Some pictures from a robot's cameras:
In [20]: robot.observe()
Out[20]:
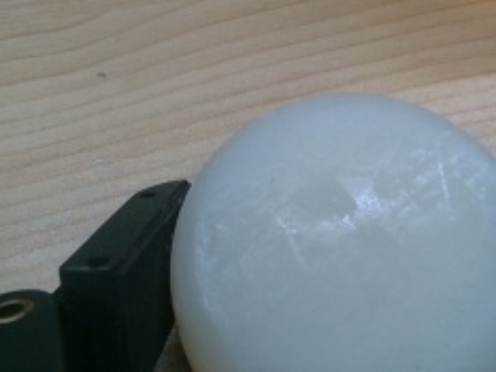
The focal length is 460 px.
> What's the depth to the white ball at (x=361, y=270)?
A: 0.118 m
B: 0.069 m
B
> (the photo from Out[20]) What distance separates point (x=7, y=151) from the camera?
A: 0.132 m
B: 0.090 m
A
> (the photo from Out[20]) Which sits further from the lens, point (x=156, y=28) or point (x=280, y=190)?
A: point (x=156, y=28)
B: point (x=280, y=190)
A
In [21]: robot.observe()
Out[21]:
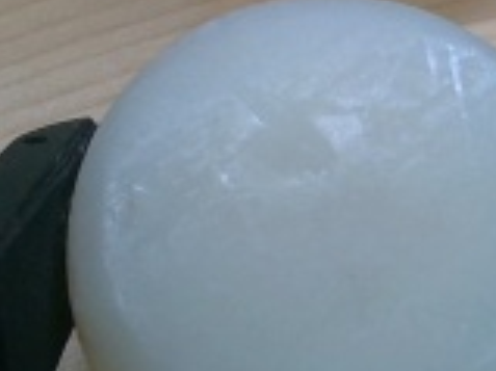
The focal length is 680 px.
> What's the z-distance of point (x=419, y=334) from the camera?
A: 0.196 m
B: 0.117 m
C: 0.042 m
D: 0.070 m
D
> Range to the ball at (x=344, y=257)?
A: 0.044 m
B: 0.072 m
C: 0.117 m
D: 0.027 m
B
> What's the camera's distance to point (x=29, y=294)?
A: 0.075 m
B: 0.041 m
A
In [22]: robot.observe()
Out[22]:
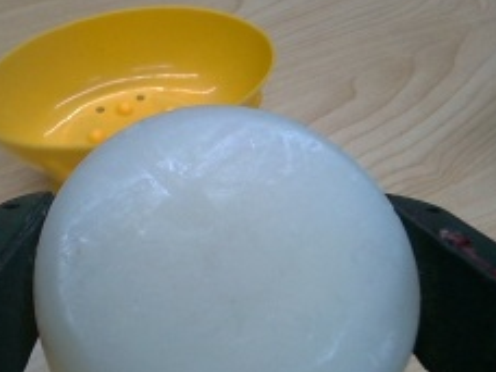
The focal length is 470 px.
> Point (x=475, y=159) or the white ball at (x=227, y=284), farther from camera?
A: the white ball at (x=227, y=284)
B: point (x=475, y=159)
B
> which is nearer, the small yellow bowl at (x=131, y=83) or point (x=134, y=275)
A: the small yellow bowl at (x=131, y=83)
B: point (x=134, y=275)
B
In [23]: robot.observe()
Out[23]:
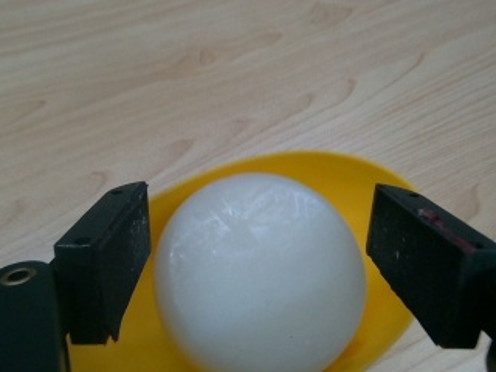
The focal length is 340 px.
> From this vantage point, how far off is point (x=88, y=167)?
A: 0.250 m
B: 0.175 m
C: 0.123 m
B
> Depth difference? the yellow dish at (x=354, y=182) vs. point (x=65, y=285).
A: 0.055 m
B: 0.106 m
A
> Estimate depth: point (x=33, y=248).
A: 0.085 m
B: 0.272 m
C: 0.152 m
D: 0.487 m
C
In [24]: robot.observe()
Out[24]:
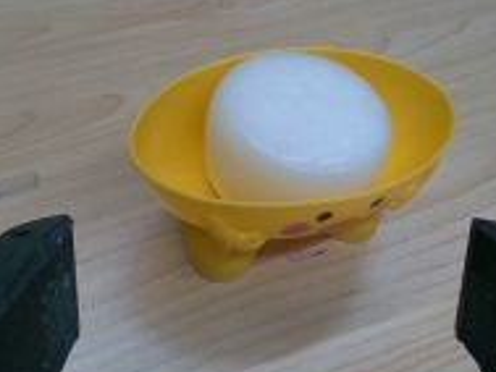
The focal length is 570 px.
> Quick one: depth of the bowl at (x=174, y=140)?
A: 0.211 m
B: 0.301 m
A
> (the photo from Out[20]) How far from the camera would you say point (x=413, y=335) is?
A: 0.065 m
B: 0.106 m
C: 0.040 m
A
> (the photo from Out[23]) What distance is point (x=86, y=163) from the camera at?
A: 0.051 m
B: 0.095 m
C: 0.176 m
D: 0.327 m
C
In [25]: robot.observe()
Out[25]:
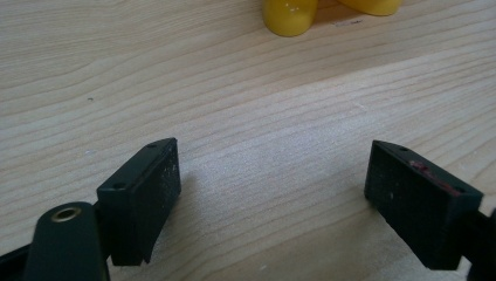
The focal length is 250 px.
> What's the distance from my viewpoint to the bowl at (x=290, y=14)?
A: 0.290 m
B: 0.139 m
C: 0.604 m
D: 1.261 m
B
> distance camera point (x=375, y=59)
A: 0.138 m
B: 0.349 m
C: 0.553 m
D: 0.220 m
A
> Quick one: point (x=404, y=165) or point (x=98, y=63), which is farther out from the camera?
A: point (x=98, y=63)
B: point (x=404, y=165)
A
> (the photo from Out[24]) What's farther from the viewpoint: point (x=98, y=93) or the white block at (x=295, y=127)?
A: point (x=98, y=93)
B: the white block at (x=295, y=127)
A
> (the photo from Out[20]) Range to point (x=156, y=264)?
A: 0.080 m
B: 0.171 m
A
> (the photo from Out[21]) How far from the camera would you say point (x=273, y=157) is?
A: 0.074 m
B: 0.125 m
A
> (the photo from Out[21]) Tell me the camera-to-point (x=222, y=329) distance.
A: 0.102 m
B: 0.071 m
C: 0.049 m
B
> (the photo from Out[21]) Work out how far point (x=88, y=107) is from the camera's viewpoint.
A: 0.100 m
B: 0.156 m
B
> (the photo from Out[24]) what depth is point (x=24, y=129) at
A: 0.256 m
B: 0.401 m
A
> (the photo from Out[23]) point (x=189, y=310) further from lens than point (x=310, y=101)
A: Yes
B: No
B
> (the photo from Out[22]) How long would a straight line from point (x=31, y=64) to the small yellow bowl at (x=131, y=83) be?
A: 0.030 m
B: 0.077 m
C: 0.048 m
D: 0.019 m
C
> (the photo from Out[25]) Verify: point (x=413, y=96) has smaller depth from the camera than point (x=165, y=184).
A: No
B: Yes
A
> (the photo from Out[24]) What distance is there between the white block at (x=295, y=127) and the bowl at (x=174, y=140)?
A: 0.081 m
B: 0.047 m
B
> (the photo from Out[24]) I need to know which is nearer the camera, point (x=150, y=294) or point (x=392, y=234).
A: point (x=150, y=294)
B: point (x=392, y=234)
A
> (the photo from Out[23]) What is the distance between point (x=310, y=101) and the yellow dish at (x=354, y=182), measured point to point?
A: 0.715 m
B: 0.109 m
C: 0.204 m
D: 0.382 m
B
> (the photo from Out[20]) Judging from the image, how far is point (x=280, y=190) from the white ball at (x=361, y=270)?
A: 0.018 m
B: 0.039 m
A
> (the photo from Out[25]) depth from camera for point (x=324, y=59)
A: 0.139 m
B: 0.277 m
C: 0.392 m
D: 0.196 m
A
